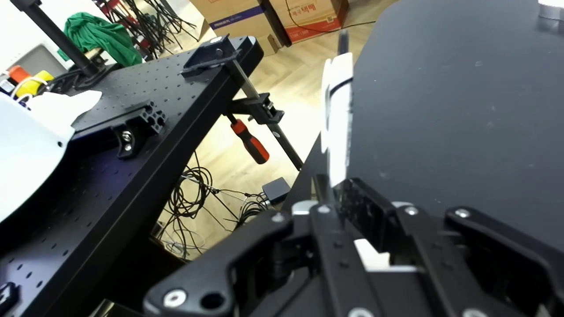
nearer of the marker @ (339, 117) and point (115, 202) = marker @ (339, 117)
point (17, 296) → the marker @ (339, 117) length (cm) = 32
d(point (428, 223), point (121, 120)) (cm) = 35
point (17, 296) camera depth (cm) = 28
